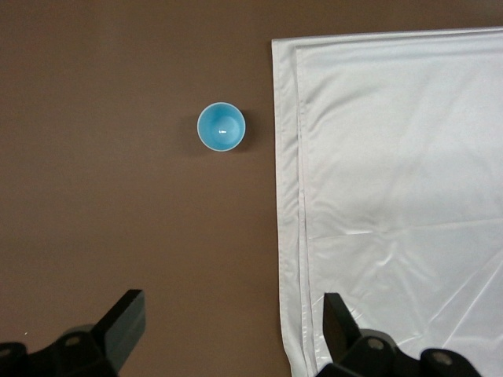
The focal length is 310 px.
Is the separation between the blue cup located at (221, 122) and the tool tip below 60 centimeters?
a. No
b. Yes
b.
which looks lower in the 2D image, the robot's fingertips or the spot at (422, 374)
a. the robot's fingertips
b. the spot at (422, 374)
b.
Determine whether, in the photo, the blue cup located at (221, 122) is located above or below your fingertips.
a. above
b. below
a.
